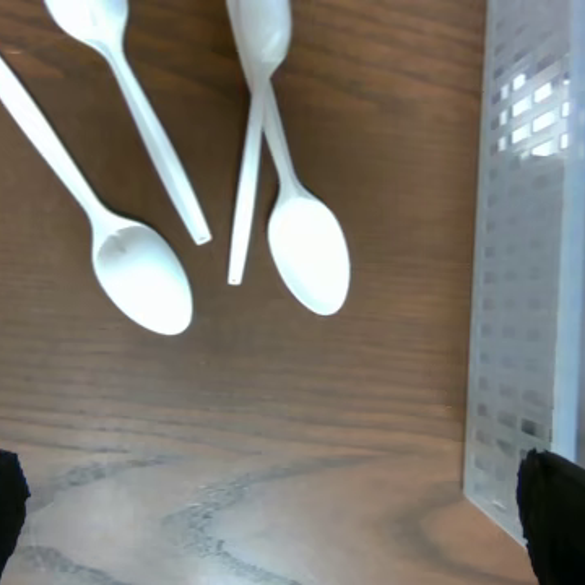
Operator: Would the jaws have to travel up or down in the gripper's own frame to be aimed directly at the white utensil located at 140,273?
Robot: down
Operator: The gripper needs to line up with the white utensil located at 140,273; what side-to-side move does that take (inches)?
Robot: left by 2
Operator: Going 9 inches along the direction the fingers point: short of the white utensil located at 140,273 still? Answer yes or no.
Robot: No
